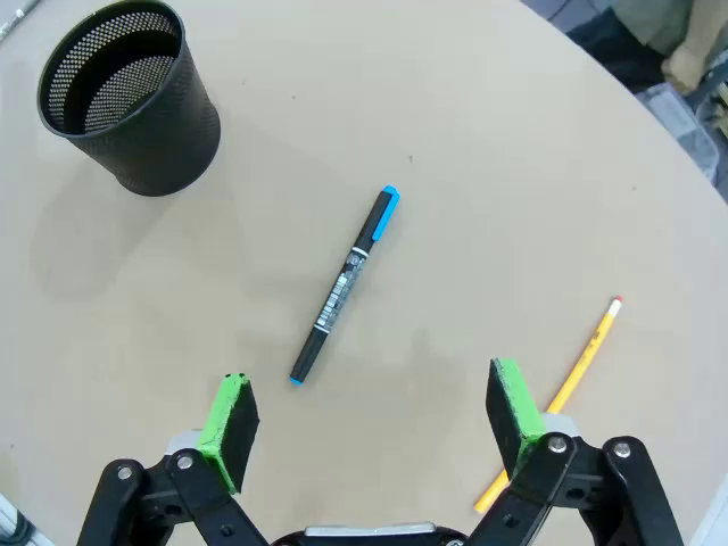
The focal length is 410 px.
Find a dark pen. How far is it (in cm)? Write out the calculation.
Position in the image: (344, 286)
Edge pixels: (292, 383), (394, 188)
Apparent size = sqrt((394 - 292)^2 + (383 - 188)^2) = 220 px
True size: about 13.2 cm
Depth = focal length * true size / apparent size = 410 * 13.2 / 220 = 24.6 cm
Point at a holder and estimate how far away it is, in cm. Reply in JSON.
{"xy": [129, 96], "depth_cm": 21.6}
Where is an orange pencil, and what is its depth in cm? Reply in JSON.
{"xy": [557, 398], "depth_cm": 26.0}
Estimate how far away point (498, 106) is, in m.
0.28
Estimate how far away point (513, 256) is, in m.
0.27
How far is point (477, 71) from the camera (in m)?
0.28
